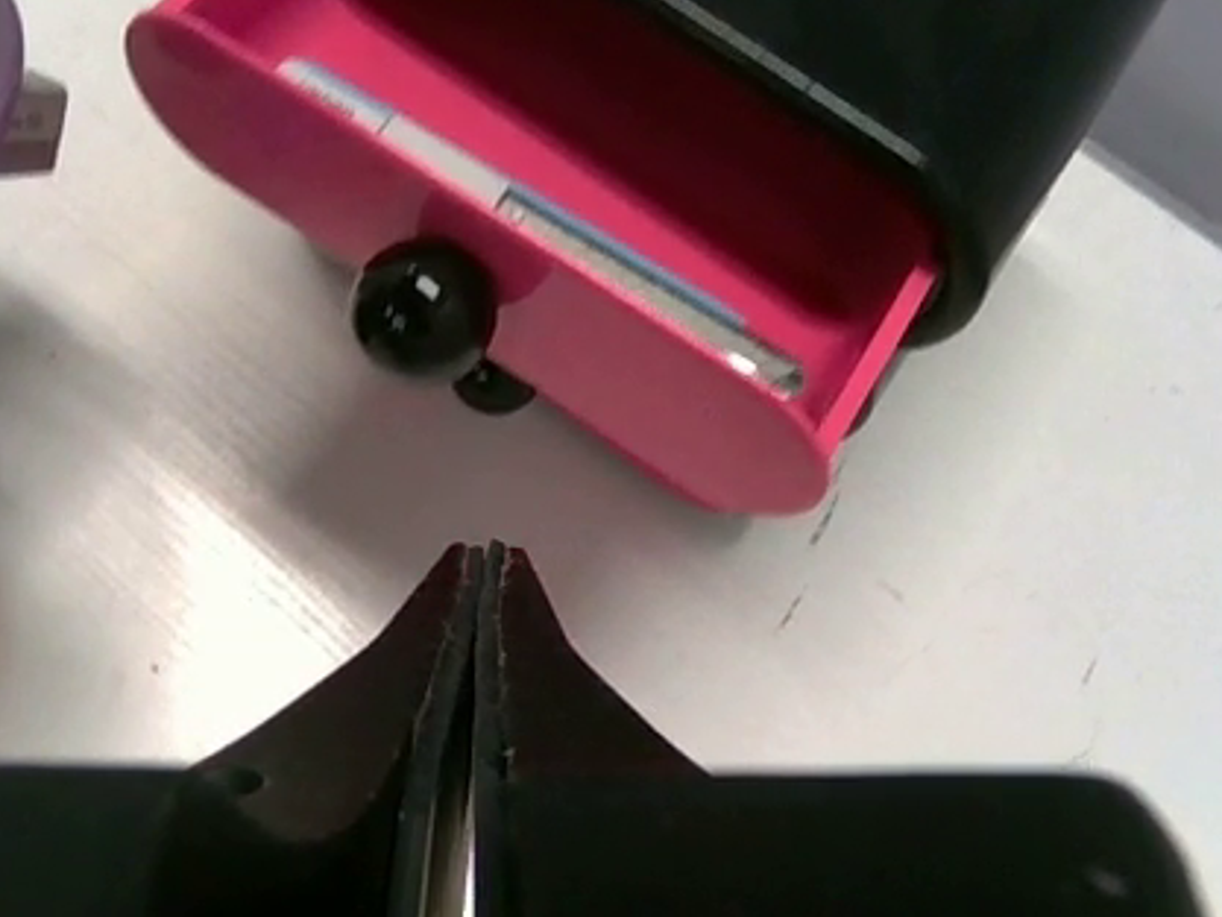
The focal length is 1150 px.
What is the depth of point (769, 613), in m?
0.389
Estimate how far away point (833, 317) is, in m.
0.273
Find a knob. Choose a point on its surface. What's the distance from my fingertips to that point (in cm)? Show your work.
Where the fingertips would meet: pixel (485, 576), depth ~ 14.9 cm
Knob: pixel (426, 291), depth ~ 23.0 cm
Ahead = object depth - fingertip depth = 23.0 - 14.9 = 8.1 cm
Right of the fingertips ~ -1.5 cm
Down from the fingertips ~ -4.8 cm
Distance = sqrt(ahead**2 + right**2 + down**2) = sqrt(8.1**2 + (-1.5)**2 + (-4.8)**2) = 9.5 cm
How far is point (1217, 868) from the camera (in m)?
0.378
